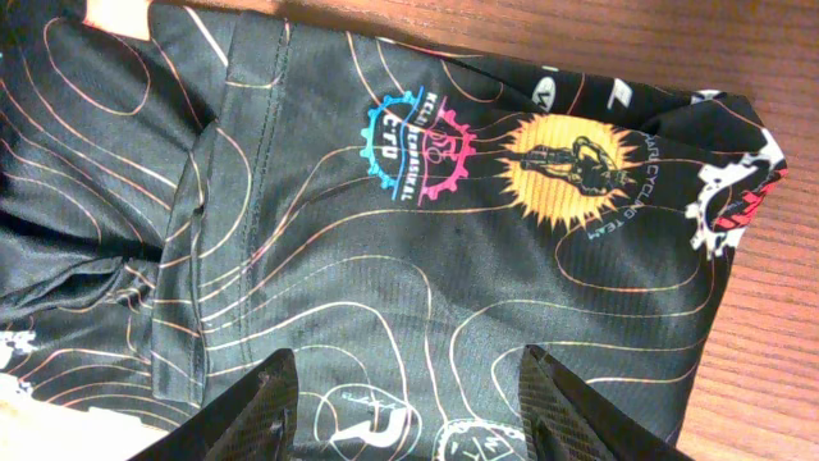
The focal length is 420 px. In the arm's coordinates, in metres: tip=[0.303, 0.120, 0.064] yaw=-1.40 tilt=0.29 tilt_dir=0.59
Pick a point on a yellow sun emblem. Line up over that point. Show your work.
Yellow sun emblem: pixel (567, 161)
Spot straight below the gripper: (423, 306)
Error right in the picture: about 0.043 m
Error up in the picture: about 0.049 m
Picture right, in the arm's axes = (cos(yaw), sin(yaw)) = (cos(-1.40), sin(-1.40)) = (0.170, -0.985)
Picture up, in the arm's axes = (-sin(yaw), cos(yaw)) = (0.985, 0.170)
Move = error right * picture right + error up * picture up = 0.043 * (0.170, -0.985) + 0.049 * (0.985, 0.170) = (0.056, -0.034) m
Target = tip + move = (0.303, 0.120) + (0.056, -0.034) = (0.359, 0.086) m
Distance to move = sqrt(0.056^2 + (-0.034)^2) = 0.066 m
Lined up before moving (within 0.02 m)? 0.066 >= 0.02, so no
